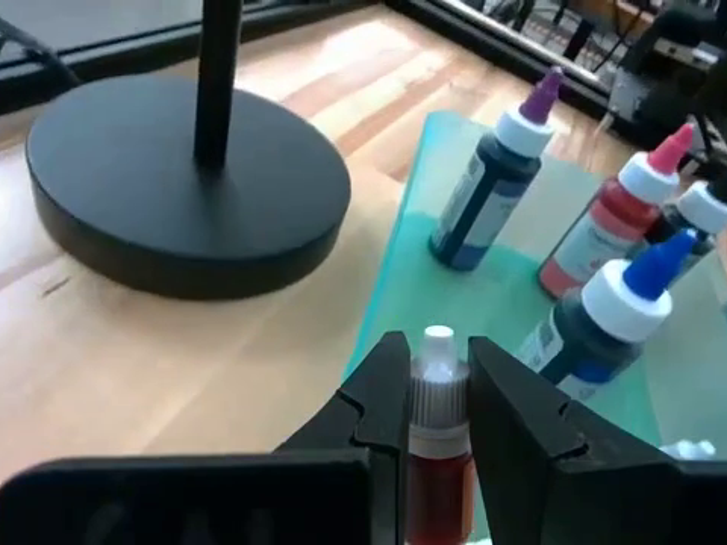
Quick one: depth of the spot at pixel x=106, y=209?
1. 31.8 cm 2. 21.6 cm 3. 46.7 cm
2. 21.6 cm
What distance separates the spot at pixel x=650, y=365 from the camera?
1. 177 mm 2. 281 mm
2. 281 mm
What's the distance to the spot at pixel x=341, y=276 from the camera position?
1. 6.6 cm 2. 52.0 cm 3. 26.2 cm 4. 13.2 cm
3. 26.2 cm
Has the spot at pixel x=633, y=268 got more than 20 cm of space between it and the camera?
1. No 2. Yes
1. No
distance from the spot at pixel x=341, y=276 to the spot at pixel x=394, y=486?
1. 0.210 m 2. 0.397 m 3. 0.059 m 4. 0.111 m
1. 0.210 m
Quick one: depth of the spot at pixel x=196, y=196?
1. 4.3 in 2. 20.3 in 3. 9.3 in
3. 9.3 in
